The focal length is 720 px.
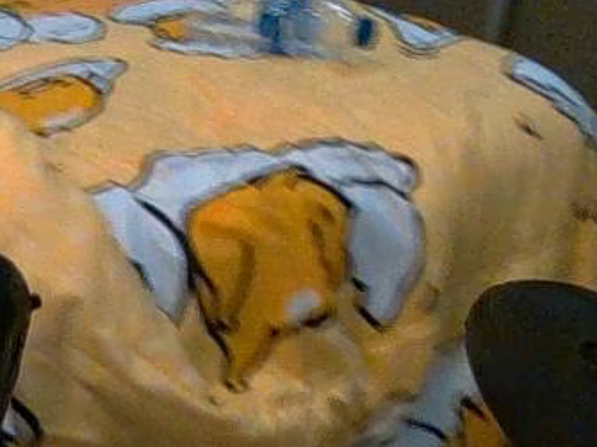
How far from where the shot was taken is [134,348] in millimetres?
399

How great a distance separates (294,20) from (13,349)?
0.657m

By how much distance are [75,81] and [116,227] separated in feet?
0.806

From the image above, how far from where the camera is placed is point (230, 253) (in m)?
0.470

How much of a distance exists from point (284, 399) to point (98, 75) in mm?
347

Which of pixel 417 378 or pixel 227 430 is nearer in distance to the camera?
pixel 227 430

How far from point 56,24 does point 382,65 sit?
1.192 feet

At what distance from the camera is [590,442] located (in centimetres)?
8.2

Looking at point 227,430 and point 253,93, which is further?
point 253,93

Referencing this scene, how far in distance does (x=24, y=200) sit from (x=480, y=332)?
0.350 m

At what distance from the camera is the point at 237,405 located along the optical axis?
1.477 ft

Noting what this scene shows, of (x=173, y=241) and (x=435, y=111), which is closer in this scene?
(x=173, y=241)

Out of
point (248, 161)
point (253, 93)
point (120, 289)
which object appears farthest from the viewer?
point (253, 93)

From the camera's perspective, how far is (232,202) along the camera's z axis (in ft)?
1.600

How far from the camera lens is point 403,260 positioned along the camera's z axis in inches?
22.50

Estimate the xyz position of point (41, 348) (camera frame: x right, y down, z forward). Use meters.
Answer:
(-0.141, 0.069, 0.381)

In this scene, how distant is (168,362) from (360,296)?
0.185m

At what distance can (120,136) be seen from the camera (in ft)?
1.754

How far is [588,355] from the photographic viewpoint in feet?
0.270

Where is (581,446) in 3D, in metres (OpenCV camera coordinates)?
(0.031, 0.025, 0.084)

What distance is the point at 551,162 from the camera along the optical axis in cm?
71.3

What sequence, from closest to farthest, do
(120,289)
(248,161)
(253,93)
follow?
(120,289), (248,161), (253,93)

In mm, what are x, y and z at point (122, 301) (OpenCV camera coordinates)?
(-100, 44, 397)
